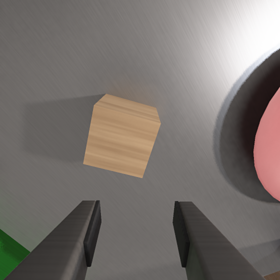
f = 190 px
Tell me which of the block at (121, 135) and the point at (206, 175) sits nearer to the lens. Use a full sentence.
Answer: Looking at the block at (121, 135) and the point at (206, 175), what sits nearer the lens is the block at (121, 135).
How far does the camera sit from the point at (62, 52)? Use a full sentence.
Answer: The depth of the point at (62, 52) is 6.8 inches.
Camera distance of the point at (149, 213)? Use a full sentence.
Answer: In this image, the depth of the point at (149, 213) is roughly 9.8 inches.
